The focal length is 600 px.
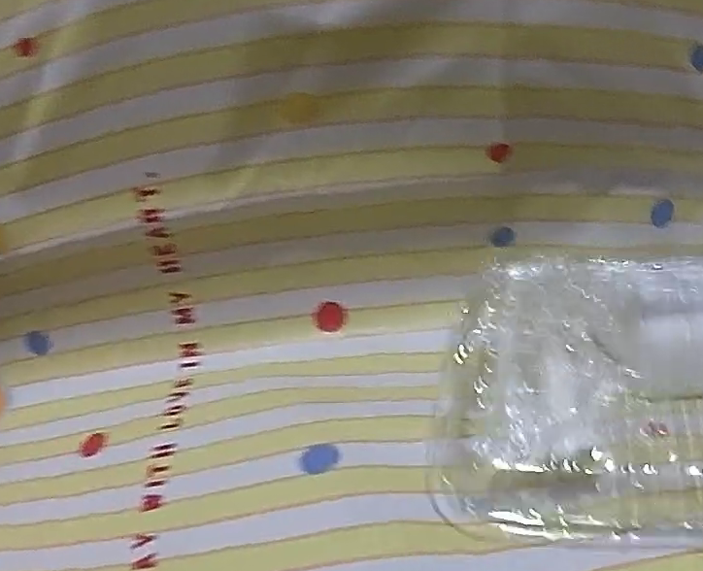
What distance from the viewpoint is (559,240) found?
0.900 feet

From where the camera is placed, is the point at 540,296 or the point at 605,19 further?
the point at 540,296

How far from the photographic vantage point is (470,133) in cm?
24.5

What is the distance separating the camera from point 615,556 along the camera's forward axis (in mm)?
161

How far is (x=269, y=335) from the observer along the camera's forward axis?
0.969ft

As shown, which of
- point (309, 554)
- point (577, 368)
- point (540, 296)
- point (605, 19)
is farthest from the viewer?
point (540, 296)

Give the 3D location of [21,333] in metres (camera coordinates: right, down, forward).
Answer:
(-0.179, 0.016, 0.291)

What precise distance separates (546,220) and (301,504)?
16.8 centimetres

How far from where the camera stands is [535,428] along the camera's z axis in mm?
218

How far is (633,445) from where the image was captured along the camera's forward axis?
201mm

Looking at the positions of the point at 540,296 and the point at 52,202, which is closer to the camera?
the point at 52,202

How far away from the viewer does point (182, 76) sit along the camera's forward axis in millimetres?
232

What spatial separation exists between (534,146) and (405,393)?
0.121m

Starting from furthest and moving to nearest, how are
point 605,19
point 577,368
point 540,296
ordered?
1. point 540,296
2. point 577,368
3. point 605,19

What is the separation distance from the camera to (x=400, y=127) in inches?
9.61

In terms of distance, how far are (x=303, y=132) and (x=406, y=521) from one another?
0.523ft

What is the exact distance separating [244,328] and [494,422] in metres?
0.134

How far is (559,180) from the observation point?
0.840ft

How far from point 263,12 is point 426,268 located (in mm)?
140

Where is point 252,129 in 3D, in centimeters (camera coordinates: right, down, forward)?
(-4.2, -6.7, 24.5)

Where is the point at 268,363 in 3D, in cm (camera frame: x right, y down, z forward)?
(-4.0, 3.6, 28.2)

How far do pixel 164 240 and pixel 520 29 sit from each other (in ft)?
0.582

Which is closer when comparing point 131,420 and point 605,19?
point 605,19
